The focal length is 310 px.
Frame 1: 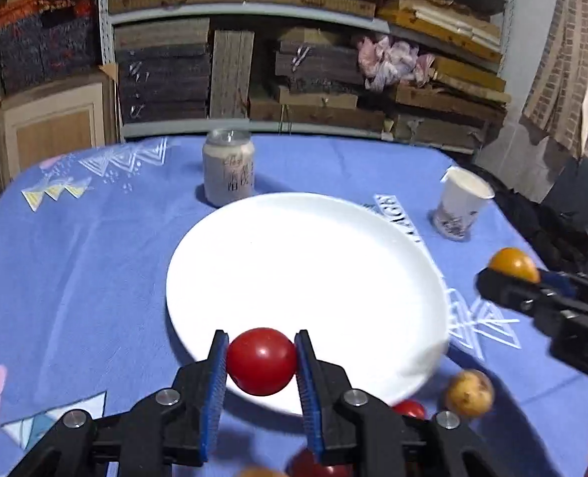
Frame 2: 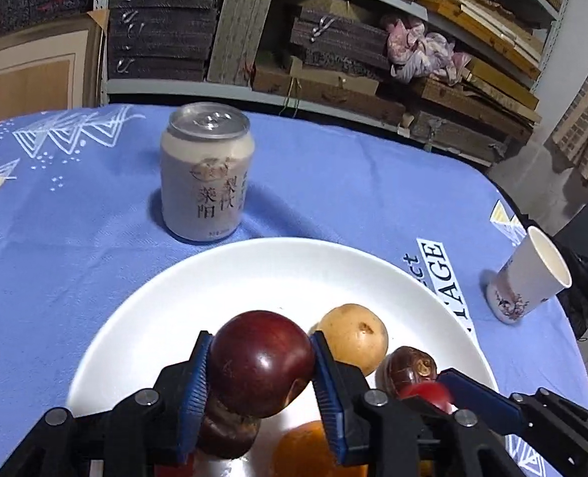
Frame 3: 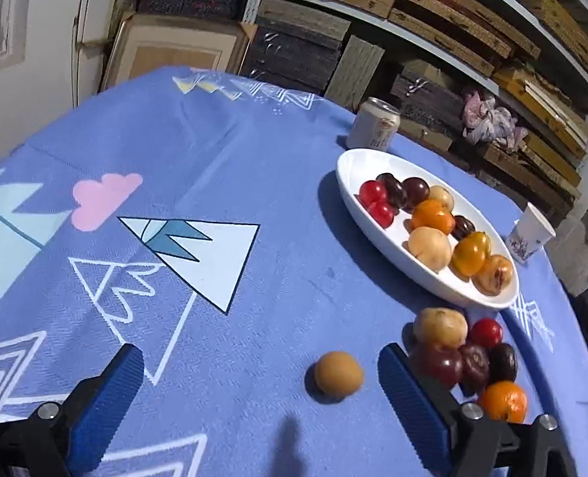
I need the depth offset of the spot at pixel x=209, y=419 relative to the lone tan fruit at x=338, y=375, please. -2.2 cm
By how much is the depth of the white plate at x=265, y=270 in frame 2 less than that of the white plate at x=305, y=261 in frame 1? 12.6 cm
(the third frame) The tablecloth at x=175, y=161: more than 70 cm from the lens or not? Nope
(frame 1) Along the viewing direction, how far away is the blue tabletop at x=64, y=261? 27.4 cm
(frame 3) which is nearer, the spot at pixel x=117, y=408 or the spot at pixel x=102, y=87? The spot at pixel x=117, y=408
